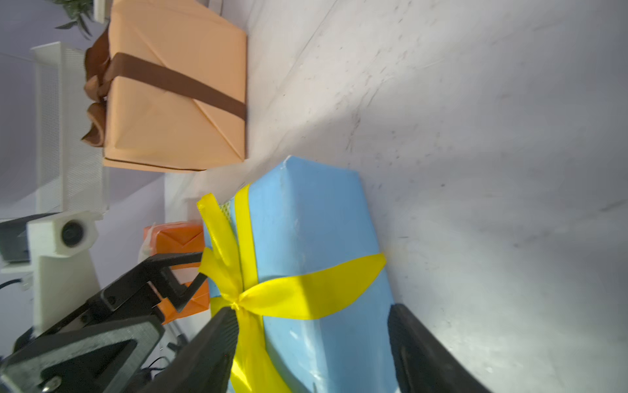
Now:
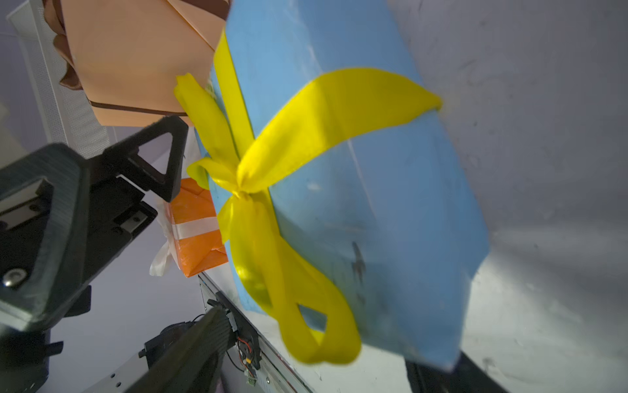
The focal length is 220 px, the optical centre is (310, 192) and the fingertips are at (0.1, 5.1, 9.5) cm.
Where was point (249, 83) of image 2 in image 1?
[260, 237]
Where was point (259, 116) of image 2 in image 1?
[264, 263]
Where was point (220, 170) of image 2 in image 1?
[226, 284]
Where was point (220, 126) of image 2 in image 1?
[231, 246]
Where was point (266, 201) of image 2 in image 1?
[259, 322]
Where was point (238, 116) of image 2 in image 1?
[248, 251]
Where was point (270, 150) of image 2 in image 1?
[268, 295]
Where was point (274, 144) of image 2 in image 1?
[272, 293]
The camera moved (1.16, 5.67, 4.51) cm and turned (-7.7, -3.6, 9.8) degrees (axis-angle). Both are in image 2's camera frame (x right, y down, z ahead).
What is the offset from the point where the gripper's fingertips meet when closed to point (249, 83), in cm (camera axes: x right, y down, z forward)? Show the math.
Match in image 1: (260, 237)
Lens distortion: small, but non-square pixels can throw off triangulation
Estimated depth ≈ 8.9 cm
Right of the camera ≈ -2.5 cm
Down from the camera ≈ -4.1 cm
From the fingertips = (right, down, depth) - fingertips = (-2.5, -4.1, 8.9) - (0.1, 5.1, 9.5) = (-2.6, -9.2, -0.6) cm
Would closing now pinch that exact spot? no
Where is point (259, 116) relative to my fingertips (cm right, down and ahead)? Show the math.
Match in image 1: (264, 263)
Lens distortion: small, but non-square pixels can throw off triangulation
Estimated depth ≈ 8.7 cm
Right of the camera ≈ -2.0 cm
Down from the camera ≈ -2.8 cm
From the fingertips = (right, down, depth) - fingertips = (-2.0, -2.8, 8.7) - (0.1, 5.1, 9.5) = (-2.1, -7.9, -0.8) cm
Would closing now pinch that exact spot? no
